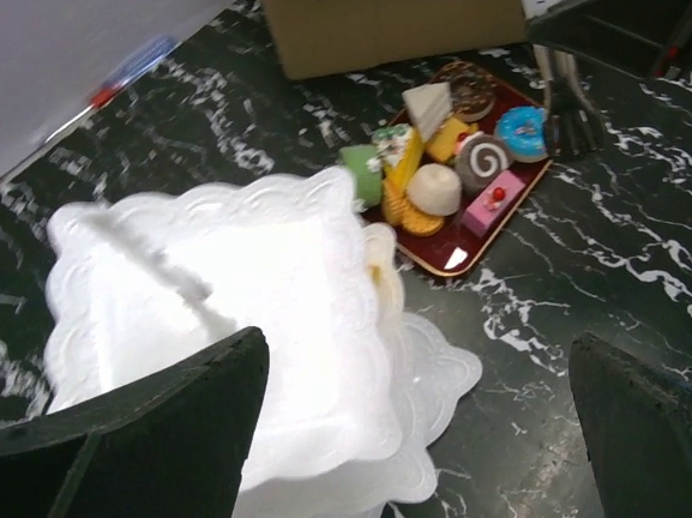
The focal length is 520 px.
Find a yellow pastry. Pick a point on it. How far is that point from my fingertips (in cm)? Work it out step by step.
Where the fingertips would meet: at (416, 337), depth ≈ 14.9 cm
Yellow pastry: at (443, 145), depth ≈ 55.9 cm
Forward = object depth - fingertip depth = 55.9 - 14.9 = 41.0 cm
Right of the fingertips ≈ 2.2 cm
Down from the fingertips ≈ -15.8 cm
Total distance = √(forward² + right² + down²) = √(41.0² + 2.2² + (-15.8)²) = 44.0 cm
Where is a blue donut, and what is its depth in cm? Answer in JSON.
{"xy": [521, 126], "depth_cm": 57.0}
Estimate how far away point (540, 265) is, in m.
0.544
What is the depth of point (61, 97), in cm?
56.6
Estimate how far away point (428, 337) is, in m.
0.490
